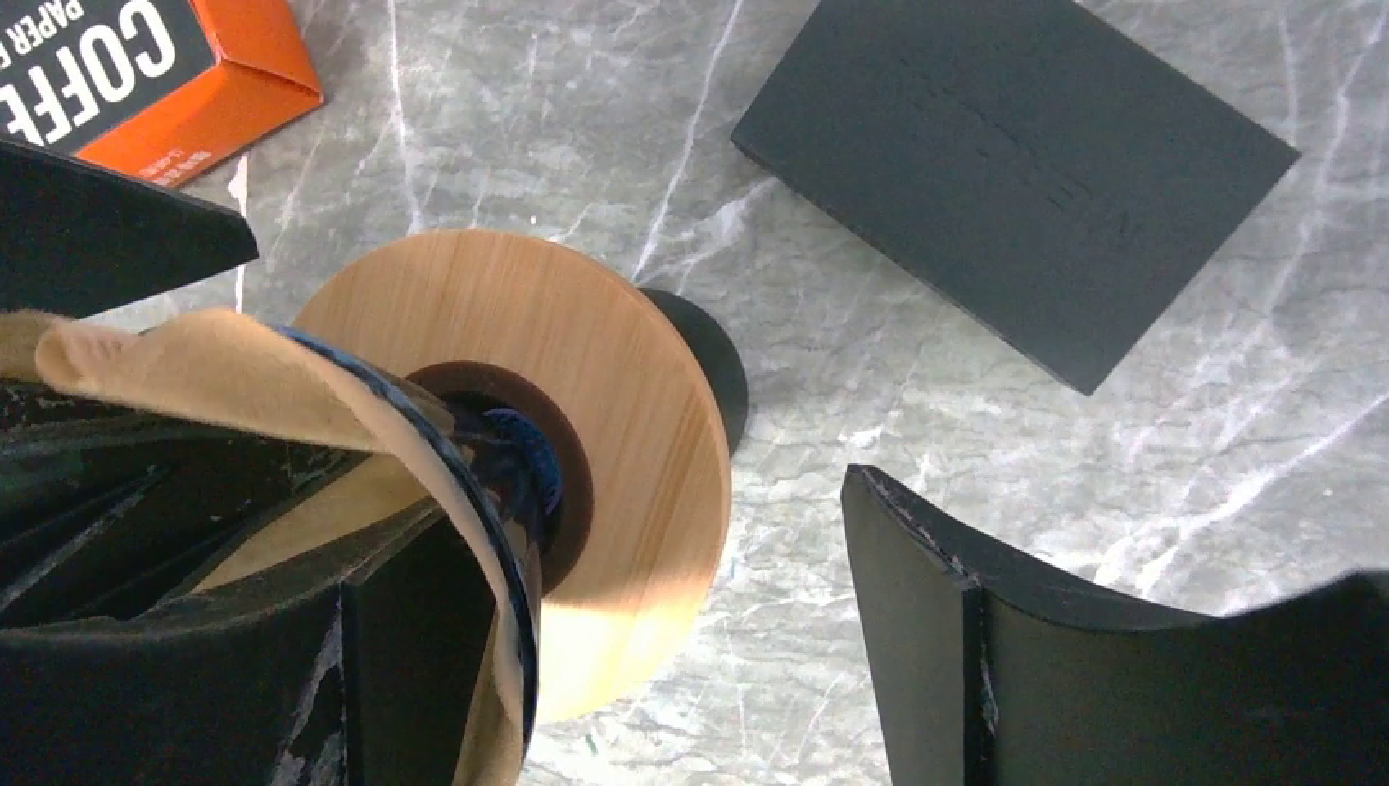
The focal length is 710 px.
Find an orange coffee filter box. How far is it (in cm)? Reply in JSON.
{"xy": [146, 82], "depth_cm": 27.2}
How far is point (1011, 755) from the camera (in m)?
0.069
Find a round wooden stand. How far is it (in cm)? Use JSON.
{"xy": [479, 310], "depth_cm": 16.1}
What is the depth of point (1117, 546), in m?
0.277
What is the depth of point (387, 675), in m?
0.090
